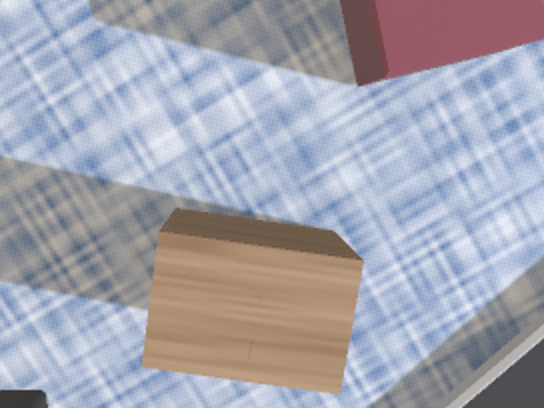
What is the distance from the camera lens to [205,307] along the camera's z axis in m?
0.140

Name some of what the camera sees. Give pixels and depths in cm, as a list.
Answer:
- block (253, 301): 14.0 cm

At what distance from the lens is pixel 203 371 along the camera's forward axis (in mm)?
141

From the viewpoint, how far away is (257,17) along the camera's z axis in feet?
0.580

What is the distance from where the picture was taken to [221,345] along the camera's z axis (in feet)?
0.461

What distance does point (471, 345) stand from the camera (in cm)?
18.8

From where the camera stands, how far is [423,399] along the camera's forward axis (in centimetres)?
18.9

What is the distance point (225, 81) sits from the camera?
0.178m
